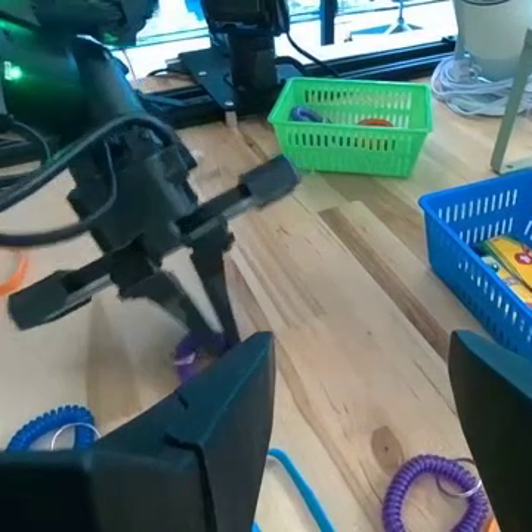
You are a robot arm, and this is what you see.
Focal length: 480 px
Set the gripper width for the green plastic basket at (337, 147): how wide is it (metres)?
I'd put it at 0.148 m.
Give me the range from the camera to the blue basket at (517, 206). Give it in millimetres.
It's about 387 mm away.
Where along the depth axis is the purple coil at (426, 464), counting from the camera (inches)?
9.9 in from the camera.
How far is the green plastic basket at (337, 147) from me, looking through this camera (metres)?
That's 0.458 m.
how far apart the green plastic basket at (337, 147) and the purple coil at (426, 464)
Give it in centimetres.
The distance is about 30.4 cm.
